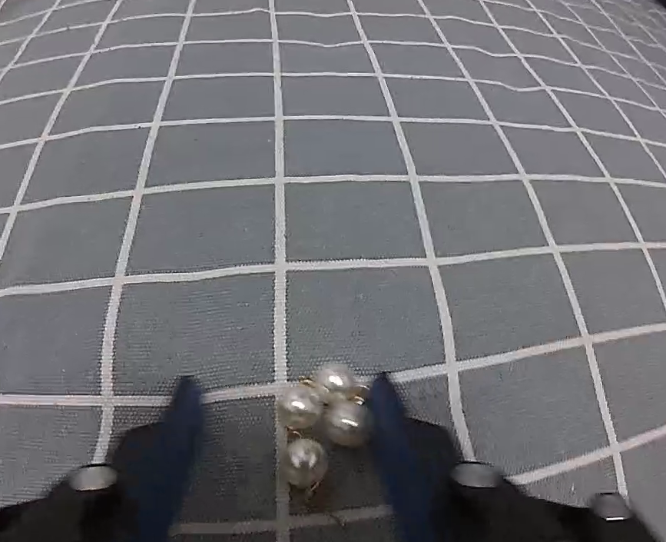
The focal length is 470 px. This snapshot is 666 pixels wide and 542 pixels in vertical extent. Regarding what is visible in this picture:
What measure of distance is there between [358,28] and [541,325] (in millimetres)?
192

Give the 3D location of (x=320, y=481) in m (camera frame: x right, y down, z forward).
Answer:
(-0.002, 0.050, 0.106)

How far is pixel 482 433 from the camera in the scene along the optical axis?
117 mm

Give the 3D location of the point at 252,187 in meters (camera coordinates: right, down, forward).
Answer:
(-0.027, -0.029, 0.159)

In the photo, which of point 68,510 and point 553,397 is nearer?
point 68,510

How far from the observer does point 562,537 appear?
6.4 centimetres

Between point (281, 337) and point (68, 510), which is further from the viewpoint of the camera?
point (281, 337)

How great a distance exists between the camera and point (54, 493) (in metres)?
0.07

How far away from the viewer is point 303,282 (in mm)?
138

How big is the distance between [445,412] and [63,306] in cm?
11.3

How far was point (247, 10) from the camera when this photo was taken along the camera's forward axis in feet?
0.80

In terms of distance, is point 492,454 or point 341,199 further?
point 341,199

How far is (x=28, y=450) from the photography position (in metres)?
0.10

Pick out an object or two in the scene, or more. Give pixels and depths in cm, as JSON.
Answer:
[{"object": "grey checked bedspread", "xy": [279, 120], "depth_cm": 18.3}]

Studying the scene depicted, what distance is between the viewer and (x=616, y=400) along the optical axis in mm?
126

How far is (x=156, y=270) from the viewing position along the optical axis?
0.14 m

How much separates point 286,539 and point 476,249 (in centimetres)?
10.7

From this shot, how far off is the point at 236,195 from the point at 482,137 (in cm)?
10.9
